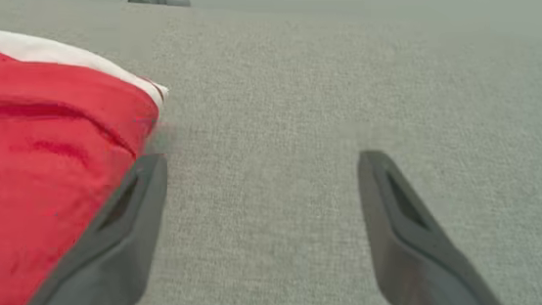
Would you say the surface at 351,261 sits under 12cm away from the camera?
No
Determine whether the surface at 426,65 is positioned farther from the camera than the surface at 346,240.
Yes
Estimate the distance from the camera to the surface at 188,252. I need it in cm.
22.1
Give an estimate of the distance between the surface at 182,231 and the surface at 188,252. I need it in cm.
1.2
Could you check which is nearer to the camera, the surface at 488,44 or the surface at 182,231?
surface at 182,231
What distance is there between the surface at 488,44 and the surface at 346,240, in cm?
25.8
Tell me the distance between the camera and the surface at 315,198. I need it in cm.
25.2
